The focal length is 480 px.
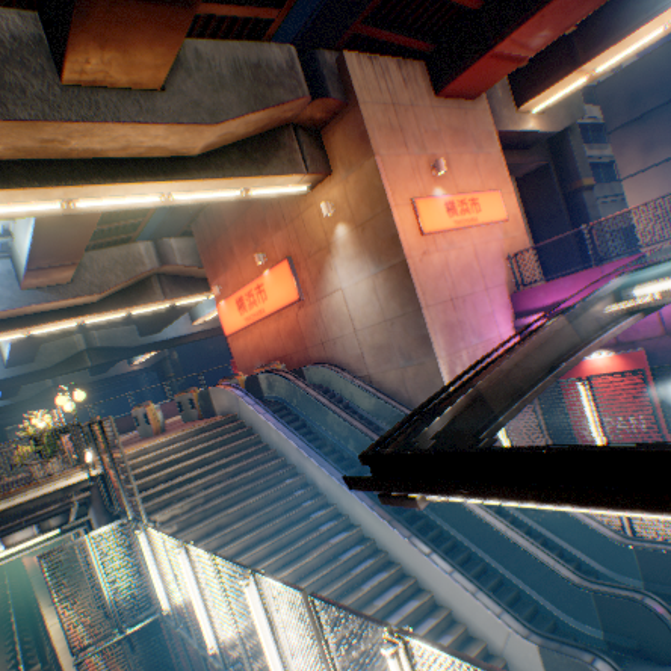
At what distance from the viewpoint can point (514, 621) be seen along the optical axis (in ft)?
28.3

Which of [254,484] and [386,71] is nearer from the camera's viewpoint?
[254,484]

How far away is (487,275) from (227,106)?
30.8 ft

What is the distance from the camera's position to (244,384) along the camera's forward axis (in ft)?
61.0

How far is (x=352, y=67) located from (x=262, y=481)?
38.6ft

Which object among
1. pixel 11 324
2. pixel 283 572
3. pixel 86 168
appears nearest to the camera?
pixel 283 572

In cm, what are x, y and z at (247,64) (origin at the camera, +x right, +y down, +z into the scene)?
(-227, -671, 1270)

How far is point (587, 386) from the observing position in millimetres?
11254

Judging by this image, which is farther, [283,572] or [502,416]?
[283,572]

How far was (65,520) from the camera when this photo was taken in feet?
44.0

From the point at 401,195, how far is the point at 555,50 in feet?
30.9

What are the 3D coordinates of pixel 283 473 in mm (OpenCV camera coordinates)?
(-1417, 3722, 12532)

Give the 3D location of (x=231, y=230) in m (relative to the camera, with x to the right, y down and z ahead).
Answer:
(-4.50, -4.40, 21.01)

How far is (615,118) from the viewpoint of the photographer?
32201 millimetres

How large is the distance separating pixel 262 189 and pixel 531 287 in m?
9.03

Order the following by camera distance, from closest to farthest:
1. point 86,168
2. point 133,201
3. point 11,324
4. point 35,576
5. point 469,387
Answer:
point 469,387, point 86,168, point 133,201, point 11,324, point 35,576

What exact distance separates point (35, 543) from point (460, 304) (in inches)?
586

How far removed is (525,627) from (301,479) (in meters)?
6.02

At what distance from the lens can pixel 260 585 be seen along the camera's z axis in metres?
5.72

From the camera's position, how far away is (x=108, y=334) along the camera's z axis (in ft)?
141

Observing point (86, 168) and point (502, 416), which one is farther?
point (86, 168)

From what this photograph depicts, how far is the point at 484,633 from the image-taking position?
8889 mm

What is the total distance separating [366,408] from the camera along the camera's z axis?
52.9 ft
